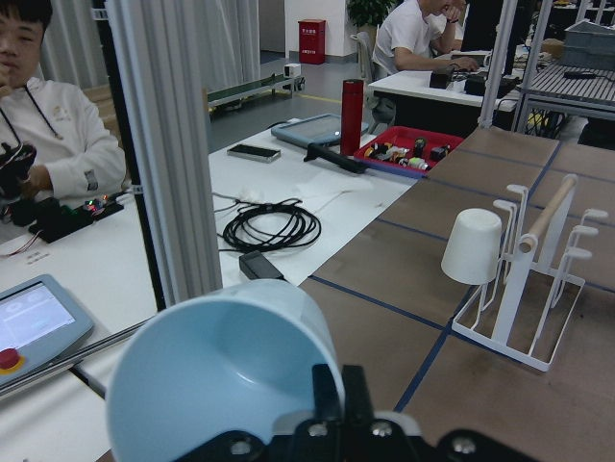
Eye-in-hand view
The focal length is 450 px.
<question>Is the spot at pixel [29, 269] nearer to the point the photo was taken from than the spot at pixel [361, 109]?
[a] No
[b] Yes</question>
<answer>b</answer>
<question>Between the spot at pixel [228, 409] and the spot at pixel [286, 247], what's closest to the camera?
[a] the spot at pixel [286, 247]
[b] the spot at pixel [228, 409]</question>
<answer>b</answer>
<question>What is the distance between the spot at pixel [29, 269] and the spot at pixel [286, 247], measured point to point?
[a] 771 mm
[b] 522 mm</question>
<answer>b</answer>
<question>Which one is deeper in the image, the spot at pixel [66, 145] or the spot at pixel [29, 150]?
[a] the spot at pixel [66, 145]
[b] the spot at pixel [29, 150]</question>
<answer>a</answer>
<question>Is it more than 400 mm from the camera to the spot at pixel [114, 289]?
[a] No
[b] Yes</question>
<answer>b</answer>
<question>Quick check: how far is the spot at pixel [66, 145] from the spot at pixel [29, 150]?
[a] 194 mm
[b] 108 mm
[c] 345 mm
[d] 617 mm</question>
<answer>c</answer>
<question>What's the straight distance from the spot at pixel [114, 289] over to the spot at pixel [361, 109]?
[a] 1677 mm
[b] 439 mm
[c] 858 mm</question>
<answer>c</answer>
